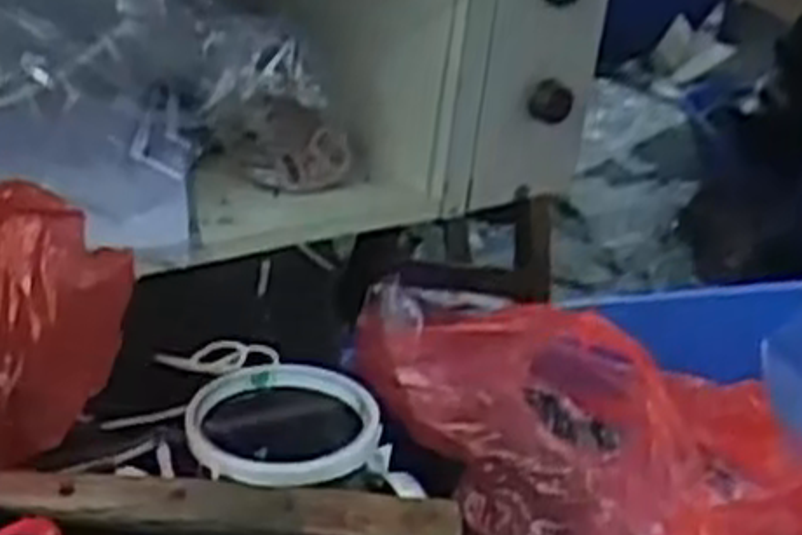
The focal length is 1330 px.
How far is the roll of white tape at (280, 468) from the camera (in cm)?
59.6
